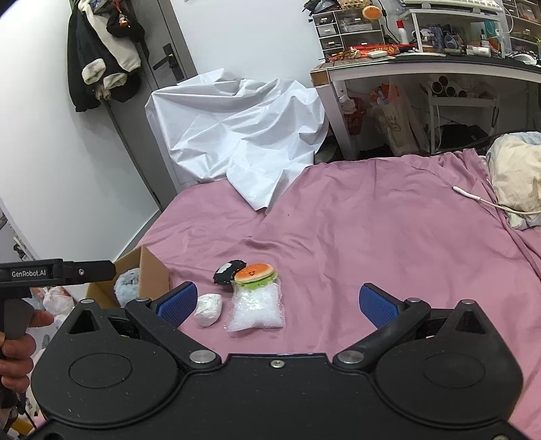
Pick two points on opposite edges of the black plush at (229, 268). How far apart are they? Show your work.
Actual size ~ 4.9 cm
Opposite edges: (218, 284), (237, 259)
Apparent size = sqrt((237 - 218)**2 + (284 - 259)**2) = 31 px
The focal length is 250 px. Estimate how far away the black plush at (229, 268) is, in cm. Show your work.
Depth = focal length * actual size / apparent size = 250 * 4.9 / 31 = 39.5 cm
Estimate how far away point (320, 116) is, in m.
0.650
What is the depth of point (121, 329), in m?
0.073
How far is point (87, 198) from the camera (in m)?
1.185
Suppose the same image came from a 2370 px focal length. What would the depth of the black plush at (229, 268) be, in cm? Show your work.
Depth = focal length * actual size / apparent size = 2370 * 4.9 / 31 = 374.6 cm
